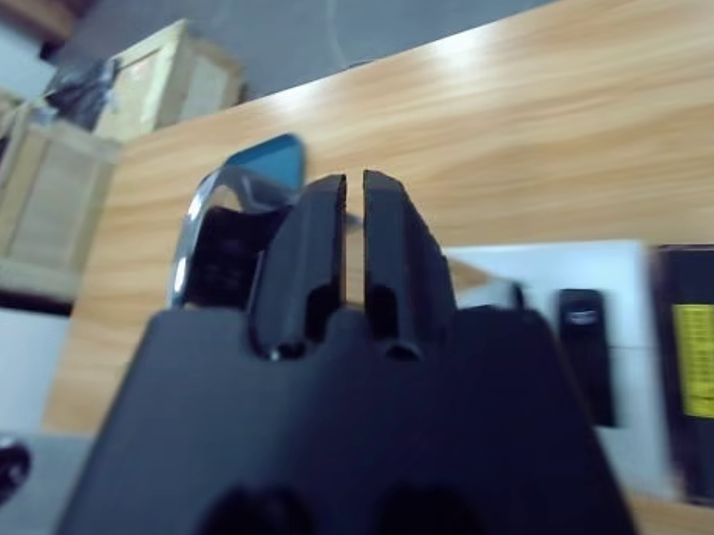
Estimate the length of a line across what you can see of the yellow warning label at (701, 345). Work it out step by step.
Actual size ≈ 4.4 cm
Edges: (696, 305), (711, 417)
Size in the image = √((711 - 696)² + (417 - 305)²) = 113 px
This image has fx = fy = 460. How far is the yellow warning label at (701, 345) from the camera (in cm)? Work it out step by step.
Depth = focal length × actual size / size in the image = 460 × 4.4 / 113 = 17.9 cm
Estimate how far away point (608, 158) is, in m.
0.397
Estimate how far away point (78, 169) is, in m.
1.027
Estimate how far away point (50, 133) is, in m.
1.002
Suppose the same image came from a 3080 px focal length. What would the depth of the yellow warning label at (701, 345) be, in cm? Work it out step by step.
Depth = focal length × actual size / size in the image = 3080 × 4.4 / 113 = 119.9 cm
